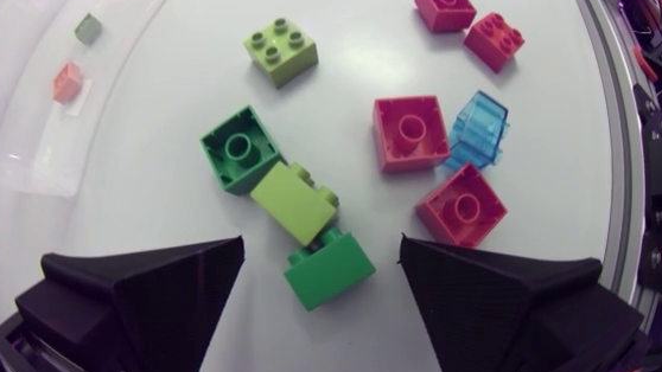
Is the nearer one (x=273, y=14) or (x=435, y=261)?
(x=435, y=261)

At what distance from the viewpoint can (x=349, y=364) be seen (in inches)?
4.71

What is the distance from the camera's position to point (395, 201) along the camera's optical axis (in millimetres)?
134

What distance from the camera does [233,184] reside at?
0.116m

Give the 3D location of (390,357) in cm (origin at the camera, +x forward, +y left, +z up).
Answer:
(11.9, -3.2, -9.1)

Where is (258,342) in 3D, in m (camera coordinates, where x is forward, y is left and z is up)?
(0.124, 0.038, -0.086)

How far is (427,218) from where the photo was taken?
120 mm

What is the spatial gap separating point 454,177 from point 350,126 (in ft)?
0.202

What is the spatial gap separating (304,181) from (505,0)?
9.38 inches

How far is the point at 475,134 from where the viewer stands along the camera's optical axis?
0.354 feet

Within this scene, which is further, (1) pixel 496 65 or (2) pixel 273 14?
(2) pixel 273 14

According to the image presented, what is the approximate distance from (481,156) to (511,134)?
0.181ft

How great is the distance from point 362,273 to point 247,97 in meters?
0.118

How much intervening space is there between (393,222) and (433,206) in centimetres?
2.2

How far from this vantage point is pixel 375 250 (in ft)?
0.428

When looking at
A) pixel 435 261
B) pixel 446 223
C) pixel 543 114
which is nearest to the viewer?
pixel 435 261

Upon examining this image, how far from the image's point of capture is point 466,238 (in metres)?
0.111

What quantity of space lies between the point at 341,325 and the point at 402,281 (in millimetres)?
38

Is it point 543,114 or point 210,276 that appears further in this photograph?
point 543,114

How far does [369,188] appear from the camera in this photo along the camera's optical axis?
136 mm

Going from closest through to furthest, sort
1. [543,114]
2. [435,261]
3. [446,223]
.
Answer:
[435,261] < [446,223] < [543,114]

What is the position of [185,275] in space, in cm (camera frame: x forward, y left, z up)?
(6.3, 3.9, -2.5)

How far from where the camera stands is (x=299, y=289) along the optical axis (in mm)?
99
